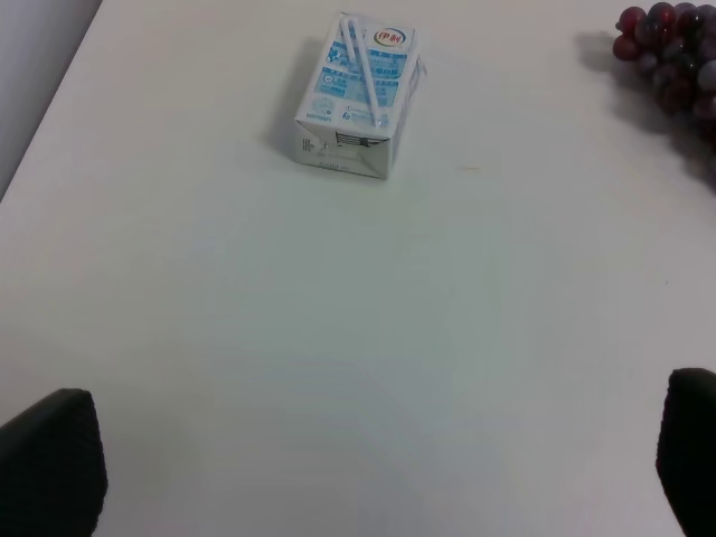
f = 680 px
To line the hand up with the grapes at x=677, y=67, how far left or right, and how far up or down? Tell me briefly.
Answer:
Just 0.208 meters right and 0.014 meters up.
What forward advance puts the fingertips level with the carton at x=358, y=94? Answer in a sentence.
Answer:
I'd say 0.344 meters.
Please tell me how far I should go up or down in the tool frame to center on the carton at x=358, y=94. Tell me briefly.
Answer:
Should be 0.002 meters up.
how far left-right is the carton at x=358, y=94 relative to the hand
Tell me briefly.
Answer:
Probably 0.001 meters left.
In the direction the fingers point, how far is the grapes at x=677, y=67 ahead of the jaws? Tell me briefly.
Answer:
Still 0.365 meters.
